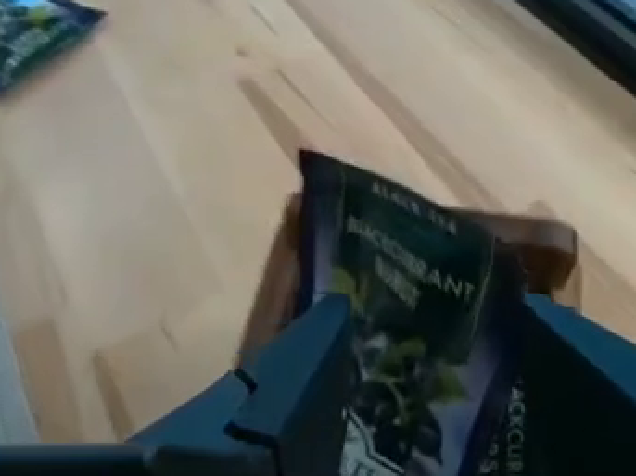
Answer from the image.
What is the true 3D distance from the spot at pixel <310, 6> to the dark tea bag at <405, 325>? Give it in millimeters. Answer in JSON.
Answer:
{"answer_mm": 216}
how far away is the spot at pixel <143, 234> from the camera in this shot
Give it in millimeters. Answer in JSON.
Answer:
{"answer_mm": 225}
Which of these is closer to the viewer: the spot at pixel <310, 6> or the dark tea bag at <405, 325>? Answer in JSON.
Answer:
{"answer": "dark tea bag at <405, 325>"}
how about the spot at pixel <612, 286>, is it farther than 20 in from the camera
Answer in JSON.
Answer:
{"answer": false}
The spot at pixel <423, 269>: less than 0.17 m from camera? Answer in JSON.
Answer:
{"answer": true}
